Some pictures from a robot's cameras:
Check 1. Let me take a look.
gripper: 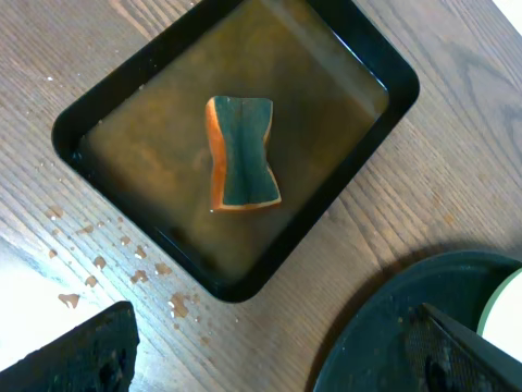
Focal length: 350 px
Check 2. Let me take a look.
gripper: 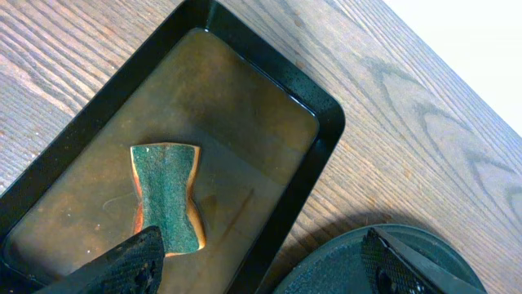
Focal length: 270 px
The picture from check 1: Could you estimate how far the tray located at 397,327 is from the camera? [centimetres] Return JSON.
{"answer_cm": 33.1}
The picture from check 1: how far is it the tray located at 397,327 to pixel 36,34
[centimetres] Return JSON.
{"answer_cm": 40.0}
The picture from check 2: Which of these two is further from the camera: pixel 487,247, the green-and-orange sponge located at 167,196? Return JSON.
{"answer": "pixel 487,247"}
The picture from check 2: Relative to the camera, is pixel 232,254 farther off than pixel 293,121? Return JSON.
{"answer": false}
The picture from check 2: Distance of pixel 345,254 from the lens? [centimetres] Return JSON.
{"answer_cm": 29.0}
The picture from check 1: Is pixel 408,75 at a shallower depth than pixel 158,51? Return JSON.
{"answer": false}
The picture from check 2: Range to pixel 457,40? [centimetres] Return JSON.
{"answer_cm": 35.9}
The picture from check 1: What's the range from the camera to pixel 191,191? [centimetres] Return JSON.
{"answer_cm": 29.8}
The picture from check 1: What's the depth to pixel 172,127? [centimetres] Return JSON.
{"answer_cm": 30.0}
